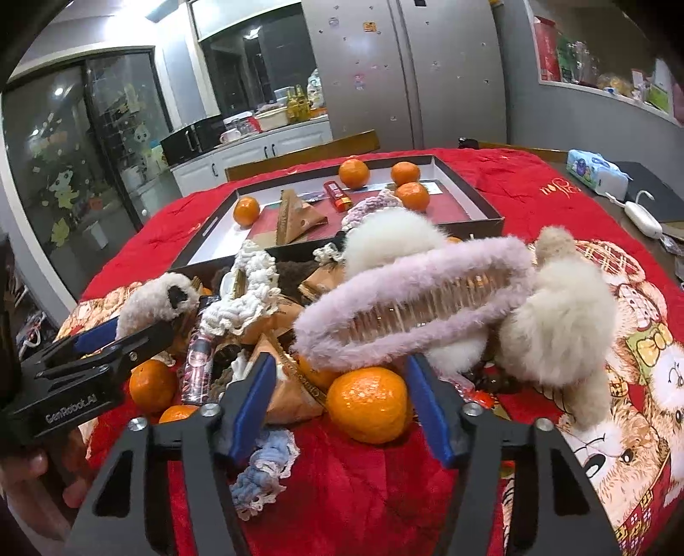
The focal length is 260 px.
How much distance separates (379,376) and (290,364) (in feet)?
0.187

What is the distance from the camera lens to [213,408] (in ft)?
0.239

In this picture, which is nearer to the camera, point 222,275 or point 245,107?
point 222,275

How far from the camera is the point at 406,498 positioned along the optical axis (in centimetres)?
9.3

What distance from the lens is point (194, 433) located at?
0.060m

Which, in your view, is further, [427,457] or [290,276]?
[290,276]

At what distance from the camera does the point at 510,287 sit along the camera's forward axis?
10.6 cm

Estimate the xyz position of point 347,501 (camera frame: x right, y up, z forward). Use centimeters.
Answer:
(0.3, -10.1, 9.6)

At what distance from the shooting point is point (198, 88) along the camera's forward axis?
1.480m

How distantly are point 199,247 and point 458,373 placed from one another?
0.294 m

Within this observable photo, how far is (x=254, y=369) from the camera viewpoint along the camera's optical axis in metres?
0.099

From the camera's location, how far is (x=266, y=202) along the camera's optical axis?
385 mm

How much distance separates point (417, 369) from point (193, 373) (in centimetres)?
12.7

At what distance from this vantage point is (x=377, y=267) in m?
0.127

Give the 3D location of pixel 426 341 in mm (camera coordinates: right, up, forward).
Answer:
(40, -24, 118)

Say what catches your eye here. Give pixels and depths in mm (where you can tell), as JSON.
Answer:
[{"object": "lilac fluffy hair clip", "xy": [411, 304], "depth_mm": 117}, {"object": "white charger", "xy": [641, 218]}, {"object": "blue scrunchie", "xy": [265, 475], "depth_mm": 90}, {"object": "tissue pack", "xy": [597, 169]}, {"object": "shallow black box", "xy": [487, 205], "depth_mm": 207}]

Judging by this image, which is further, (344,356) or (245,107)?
(245,107)

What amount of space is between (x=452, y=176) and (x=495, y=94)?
1.152 metres
